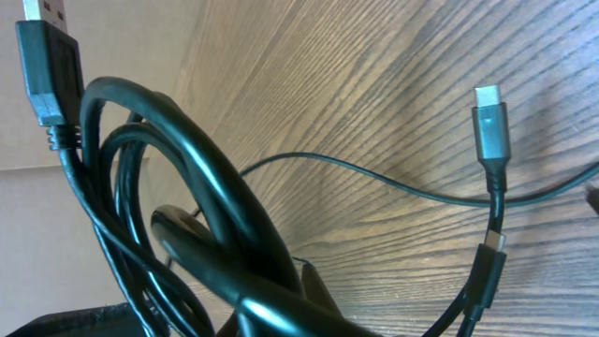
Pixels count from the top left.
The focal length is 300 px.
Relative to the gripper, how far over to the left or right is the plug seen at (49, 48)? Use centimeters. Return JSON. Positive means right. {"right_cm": -11.8}
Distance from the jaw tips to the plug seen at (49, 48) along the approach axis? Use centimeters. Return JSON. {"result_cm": 8.0}
